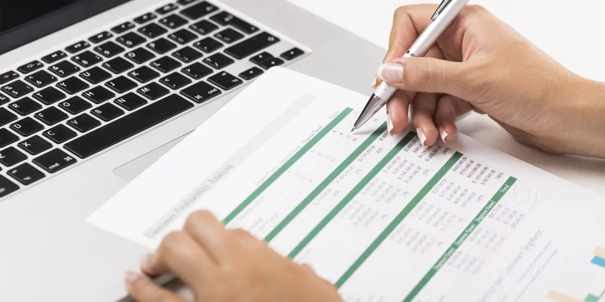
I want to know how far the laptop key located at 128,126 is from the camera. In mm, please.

708 millimetres

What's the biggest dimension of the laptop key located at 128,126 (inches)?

3.3 inches

